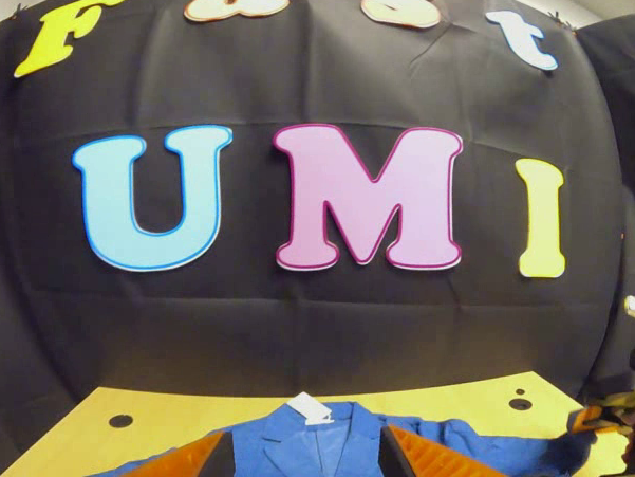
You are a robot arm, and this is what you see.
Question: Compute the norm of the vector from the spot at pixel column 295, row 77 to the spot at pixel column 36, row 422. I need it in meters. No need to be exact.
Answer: It's about 1.13m.

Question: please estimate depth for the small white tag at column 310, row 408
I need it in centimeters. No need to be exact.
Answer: Roughly 61cm from the viewpoint.

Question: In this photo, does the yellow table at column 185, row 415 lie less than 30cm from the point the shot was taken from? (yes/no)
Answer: No.

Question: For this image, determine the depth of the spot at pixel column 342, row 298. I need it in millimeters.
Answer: Approximately 664mm.

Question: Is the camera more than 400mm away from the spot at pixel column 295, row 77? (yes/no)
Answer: Yes.

